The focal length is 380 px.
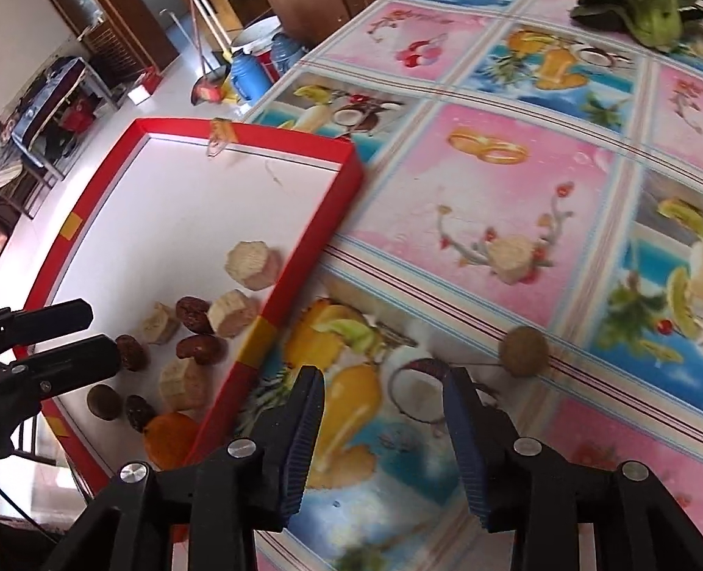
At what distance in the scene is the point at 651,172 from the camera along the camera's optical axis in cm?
16.5

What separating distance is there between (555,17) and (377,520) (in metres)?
0.427

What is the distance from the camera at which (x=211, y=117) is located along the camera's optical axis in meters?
1.889

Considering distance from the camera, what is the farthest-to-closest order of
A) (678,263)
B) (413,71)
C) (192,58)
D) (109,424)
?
1. (192,58)
2. (413,71)
3. (109,424)
4. (678,263)

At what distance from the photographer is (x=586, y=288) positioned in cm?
15.7

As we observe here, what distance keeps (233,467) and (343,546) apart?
0.113m

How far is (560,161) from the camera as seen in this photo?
190 millimetres

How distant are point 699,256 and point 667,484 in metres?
0.121

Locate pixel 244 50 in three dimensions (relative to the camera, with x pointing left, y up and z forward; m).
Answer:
(0.525, 1.093, 1.461)

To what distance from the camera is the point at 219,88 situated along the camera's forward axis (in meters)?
1.873

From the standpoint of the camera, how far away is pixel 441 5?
0.313 metres

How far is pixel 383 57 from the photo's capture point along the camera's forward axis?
289mm

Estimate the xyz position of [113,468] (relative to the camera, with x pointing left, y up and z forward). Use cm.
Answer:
(16.3, -12.2, 19.3)

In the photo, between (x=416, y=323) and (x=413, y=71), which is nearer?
(x=416, y=323)

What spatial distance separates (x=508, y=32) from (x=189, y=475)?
14.82 inches

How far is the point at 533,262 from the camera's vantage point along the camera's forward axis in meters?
0.173

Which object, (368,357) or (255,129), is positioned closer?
(368,357)

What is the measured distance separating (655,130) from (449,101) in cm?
15.2

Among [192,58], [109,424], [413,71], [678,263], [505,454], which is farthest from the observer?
[192,58]

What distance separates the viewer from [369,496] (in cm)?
15.1

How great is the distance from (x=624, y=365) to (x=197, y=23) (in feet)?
7.685

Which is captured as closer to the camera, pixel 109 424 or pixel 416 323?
pixel 416 323

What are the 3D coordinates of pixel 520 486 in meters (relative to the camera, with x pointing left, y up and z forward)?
(-0.035, -0.044, 0.067)
